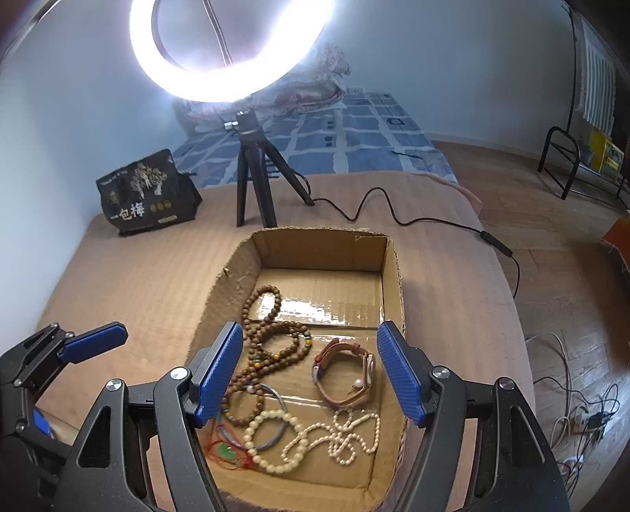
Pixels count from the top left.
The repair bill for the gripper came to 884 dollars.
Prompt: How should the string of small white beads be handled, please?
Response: Lift it gently, without tugging

Prompt: How far is the point at column 229, row 438 from me, looking through this camera?
Response: Estimated at 17.4cm.

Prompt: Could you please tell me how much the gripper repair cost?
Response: 884 dollars

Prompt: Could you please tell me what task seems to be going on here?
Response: Sorting or picking up jewelry

Prompt: Work out how far the cardboard box at column 315, row 245 is from the camera's viewpoint.
Response: Roughly 27.8cm.

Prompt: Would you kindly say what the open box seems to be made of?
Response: It seems to be made of brown cardboard.

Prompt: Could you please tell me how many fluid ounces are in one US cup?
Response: 8 fluid ounces

